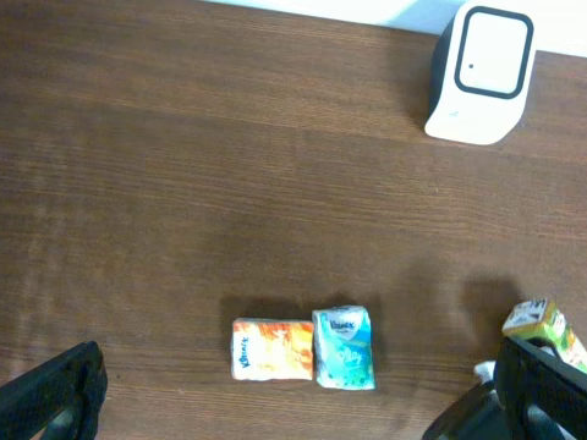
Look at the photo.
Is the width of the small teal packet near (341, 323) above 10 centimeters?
nope
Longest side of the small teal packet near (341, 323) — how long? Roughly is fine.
approx. 7 centimeters
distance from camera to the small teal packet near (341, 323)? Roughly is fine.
approx. 37 centimeters
